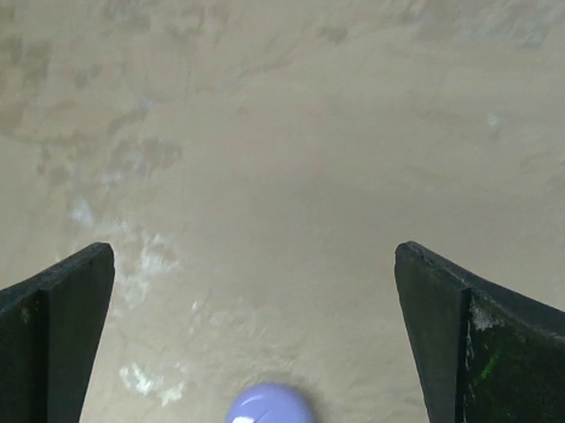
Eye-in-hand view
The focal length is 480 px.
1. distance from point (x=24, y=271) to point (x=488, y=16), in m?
0.391 meters
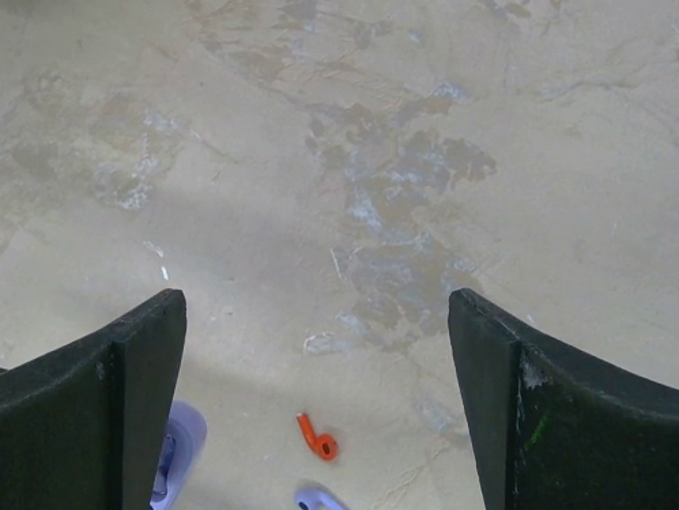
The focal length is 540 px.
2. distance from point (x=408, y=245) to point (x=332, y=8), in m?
0.185 meters
